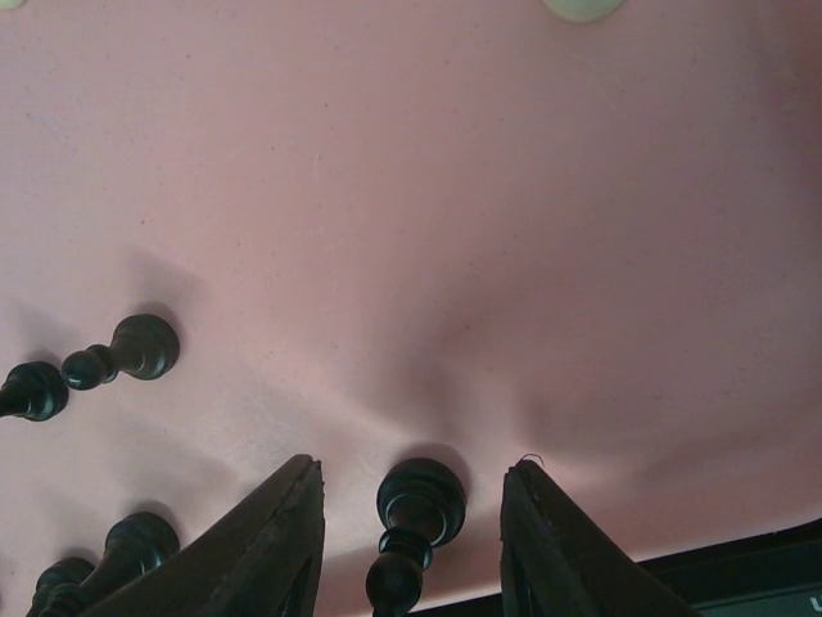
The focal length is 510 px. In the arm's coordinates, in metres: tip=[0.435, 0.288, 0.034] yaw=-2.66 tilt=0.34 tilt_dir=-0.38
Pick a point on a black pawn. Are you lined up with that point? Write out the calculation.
Black pawn: at (144, 350)
Going straight down, the gripper lands at: (431, 453)
Error right in the picture ≈ -0.064 m
Error up in the picture ≈ 0.020 m
Picture right, in the arm's axes = (cos(yaw), sin(yaw)) = (cos(-2.66), sin(-2.66)) = (-0.886, -0.463)
Picture up, in the arm's axes = (-sin(yaw), cos(yaw)) = (0.463, -0.886)
Move = error right × picture right + error up × picture up = -0.064 × (-0.886, -0.463) + 0.020 × (0.463, -0.886) = (0.066, 0.012) m
New position = tip + move = (0.435, 0.288) + (0.066, 0.012) = (0.501, 0.300) m
Length of the move = √(0.066² + 0.012²) = 0.067 m
Lined up (within 0.02 m)? 0.067 ≥ 0.02, so no
